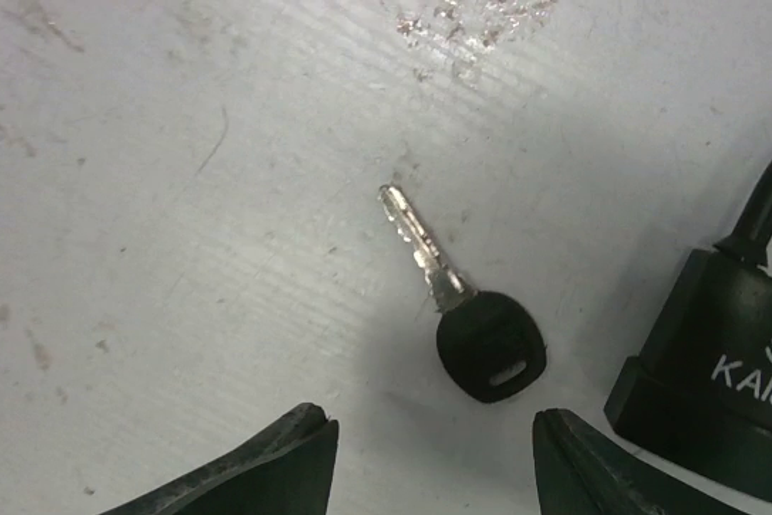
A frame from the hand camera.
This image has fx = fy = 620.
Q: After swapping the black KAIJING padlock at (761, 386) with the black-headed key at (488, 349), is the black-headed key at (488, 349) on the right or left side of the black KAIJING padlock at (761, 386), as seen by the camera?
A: right
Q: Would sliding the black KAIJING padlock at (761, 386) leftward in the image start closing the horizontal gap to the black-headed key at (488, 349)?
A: yes
